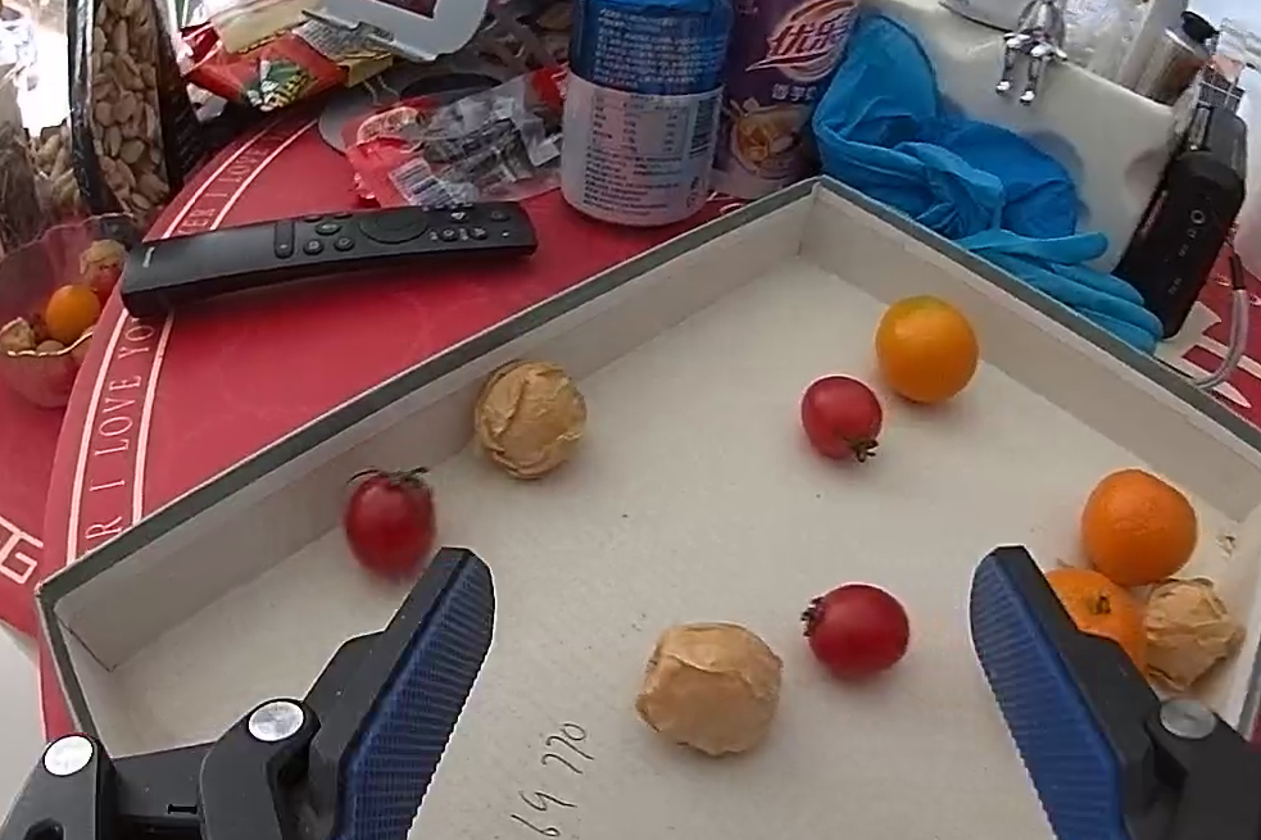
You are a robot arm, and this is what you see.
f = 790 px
With a dark bar growing down from the image's top, would the tomato at <856, 632> stay uncovered longer than the remote? yes
If the tomato at <856, 632> were perfectly sharp in this shot, would any blur on the remote come from it being in front of the focus or behind the focus? behind the focus
To shift a zoomed-in viewing window from the tomato at <856, 632> over to the remote, would the window move right or left? left
After a horizontal flip of the image, would the remote sit on the right side of the husked berry? yes
Does the tomato at <856, 632> appear somewhere other than left of the photo's centre? yes
